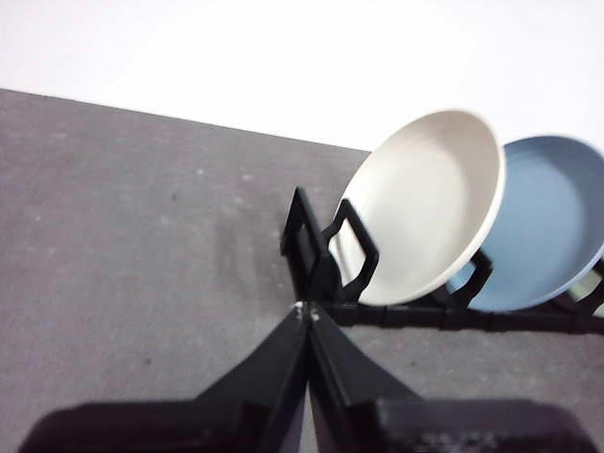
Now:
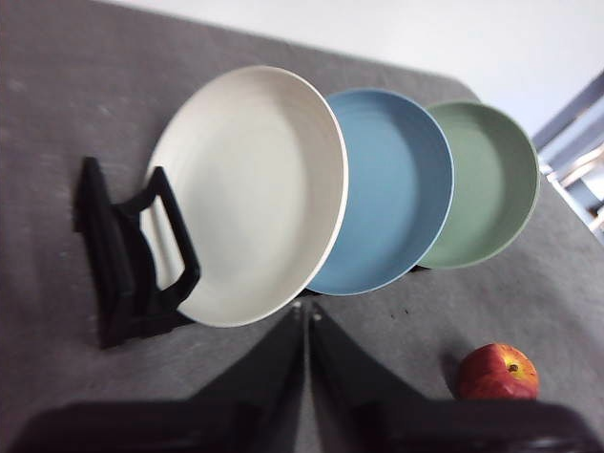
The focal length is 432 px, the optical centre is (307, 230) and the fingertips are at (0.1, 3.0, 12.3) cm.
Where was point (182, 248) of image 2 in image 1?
[364, 244]
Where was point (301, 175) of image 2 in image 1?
[463, 190]
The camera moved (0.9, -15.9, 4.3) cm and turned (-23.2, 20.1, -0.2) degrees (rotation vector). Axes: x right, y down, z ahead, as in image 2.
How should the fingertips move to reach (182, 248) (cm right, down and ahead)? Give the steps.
Match in image 1: (364, 244)
Lens distortion: small
With the camera's turn undone = (364, 244) rotated by (23.2, -20.1, 0.2) degrees = (207, 58)
Disparity in y = 58 - 248 = -190 px
Pixels from centre = 58 - 230 = -172 px
Depth = (focal length · move down - pixels from centre · move ahead) / disparity = (432 · (-15.9) - (-172) · 4.3) / (-190) = (-6868.8 - (-739.6)) / (-190) = -6129.2 / (-190) = 32.3 cm
Right of the camera = (x - centre x) · depth / focal length = (182 - 307) · 32.3 / 432 = -9.3 cm
Down from the camera = (y - centre y) · depth / focal length = (248 - 230) · 32.3 / 432 = 1.3 cm
Offset = (right, down, depth) - fingertips = (-9.3, 1.3, 32.3) - (0.1, 3.0, 12.3) = (-9.4, -1.7, 20.0) cm
Would the fingertips close on that exact spot? no
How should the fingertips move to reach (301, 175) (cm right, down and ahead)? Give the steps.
Match in image 1: (463, 190)
Lens distortion: small
With the camera's turn undone = (463, 190) rotated by (23.2, -20.1, 0.2) degrees = (313, 4)
Disparity in y = 4 - 175 = -171 px
Pixels from centre = 4 - 230 = -226 px
Depth = (focal length · move down - pixels from centre · move ahead) / disparity = (432 · (-15.9) - (-226) · 4.3) / (-171) = (-6868.8 - (-971.8)) / (-171) = -5897 / (-171) = 34.5 cm
Right of the camera = (x - centre x) · depth / focal length = (301 - 307) · 34.5 / 432 = -0.5 cm
Down from the camera = (y - centre y) · depth / focal length = (175 - 230) · 34.5 / 432 = -4.4 cm
Offset = (right, down, depth) - fingertips = (-0.5, -4.4, 34.5) - (0.1, 3.0, 12.3) = (-0.6, -7.4, 22.2) cm
Would the fingertips close on that exact spot? no
